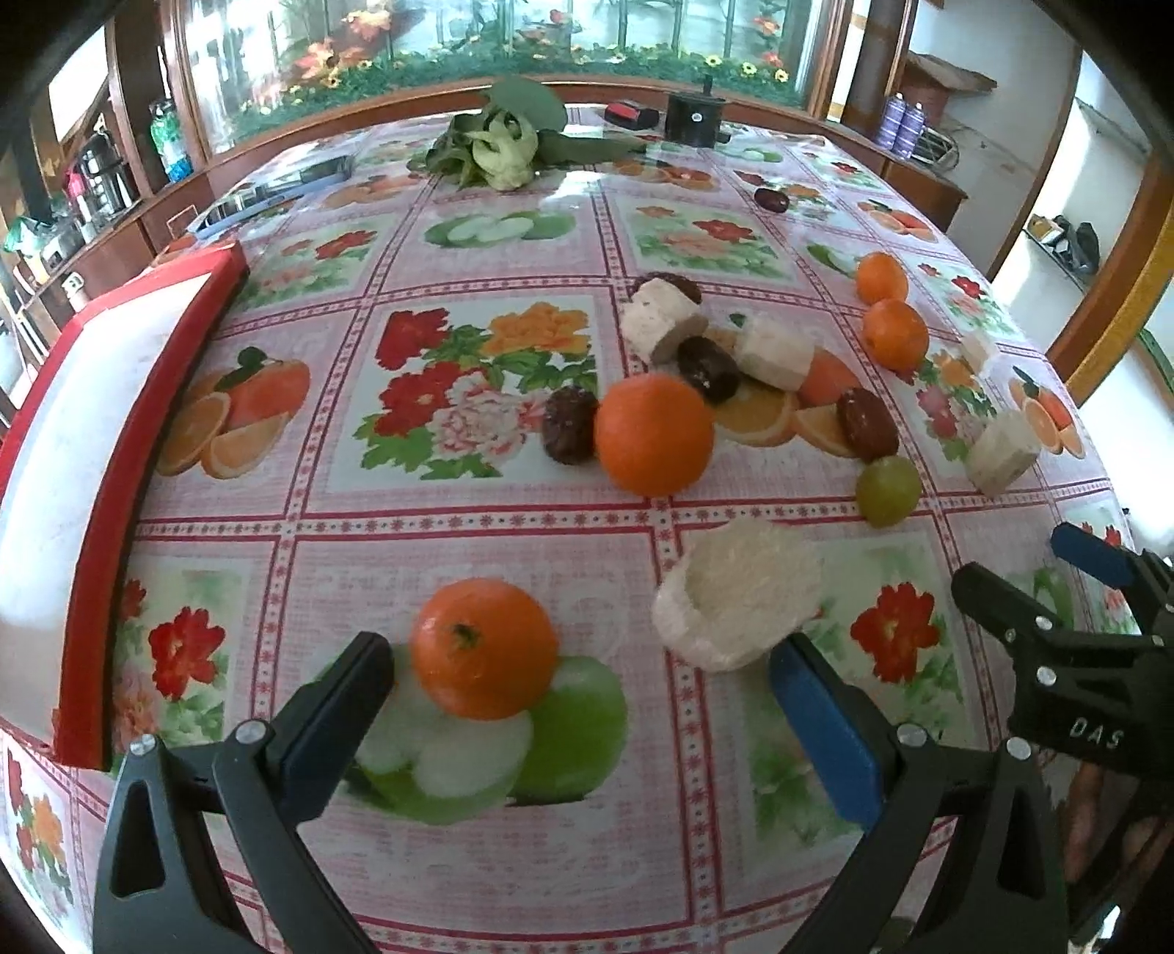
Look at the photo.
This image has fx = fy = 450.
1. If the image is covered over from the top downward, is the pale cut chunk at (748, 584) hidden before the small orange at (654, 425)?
No.
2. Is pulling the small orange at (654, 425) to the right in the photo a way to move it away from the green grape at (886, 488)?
No.
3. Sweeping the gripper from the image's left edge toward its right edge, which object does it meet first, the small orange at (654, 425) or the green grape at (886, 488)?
The small orange.
